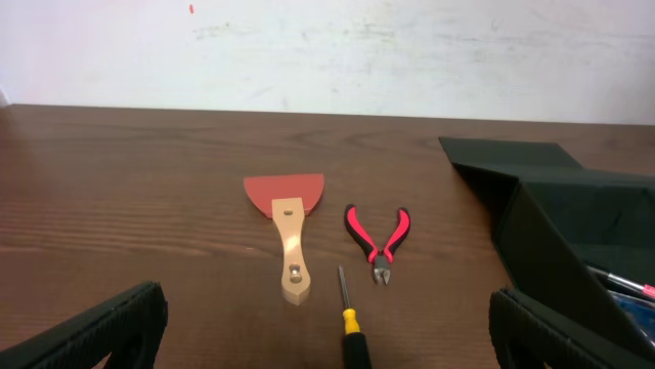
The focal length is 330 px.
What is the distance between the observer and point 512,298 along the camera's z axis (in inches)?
3.37

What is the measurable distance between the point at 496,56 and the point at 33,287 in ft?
2.214

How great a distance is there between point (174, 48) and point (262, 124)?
0.191m

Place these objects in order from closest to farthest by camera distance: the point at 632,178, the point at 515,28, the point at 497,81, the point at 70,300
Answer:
the point at 70,300
the point at 632,178
the point at 515,28
the point at 497,81

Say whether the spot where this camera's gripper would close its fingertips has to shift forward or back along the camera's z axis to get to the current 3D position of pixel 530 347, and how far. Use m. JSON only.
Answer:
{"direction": "back", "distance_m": 0.018}

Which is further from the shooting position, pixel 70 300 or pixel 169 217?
pixel 169 217

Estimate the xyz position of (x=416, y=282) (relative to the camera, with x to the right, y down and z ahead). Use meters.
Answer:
(0.080, 0.090, 0.309)

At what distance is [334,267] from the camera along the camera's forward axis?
1.051 feet

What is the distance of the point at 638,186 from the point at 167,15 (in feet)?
2.127

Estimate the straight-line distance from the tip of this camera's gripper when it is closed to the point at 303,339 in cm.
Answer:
18.6

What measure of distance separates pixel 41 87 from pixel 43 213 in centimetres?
36.6

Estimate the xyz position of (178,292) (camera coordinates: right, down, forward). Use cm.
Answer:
(-13.3, 9.4, 28.9)

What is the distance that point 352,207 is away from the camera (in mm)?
377

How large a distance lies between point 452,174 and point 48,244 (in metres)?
0.476

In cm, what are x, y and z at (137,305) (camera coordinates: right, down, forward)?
(-4.8, 3.0, 8.2)

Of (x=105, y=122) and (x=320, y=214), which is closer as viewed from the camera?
(x=320, y=214)

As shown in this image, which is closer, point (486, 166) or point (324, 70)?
point (486, 166)

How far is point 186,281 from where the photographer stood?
0.299 meters

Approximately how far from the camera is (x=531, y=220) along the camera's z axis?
285 millimetres

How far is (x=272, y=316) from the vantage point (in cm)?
27.4

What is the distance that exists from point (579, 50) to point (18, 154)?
2.877 ft

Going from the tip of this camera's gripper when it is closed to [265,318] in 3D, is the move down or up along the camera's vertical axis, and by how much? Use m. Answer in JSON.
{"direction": "down", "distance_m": 0.075}

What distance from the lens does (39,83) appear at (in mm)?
586

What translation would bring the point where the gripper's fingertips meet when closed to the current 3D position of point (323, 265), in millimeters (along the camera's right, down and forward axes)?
(-5, 44, 226)

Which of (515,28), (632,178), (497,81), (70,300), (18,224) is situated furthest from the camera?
(497,81)

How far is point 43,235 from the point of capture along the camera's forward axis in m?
0.337

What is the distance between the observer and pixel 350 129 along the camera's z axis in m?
0.564
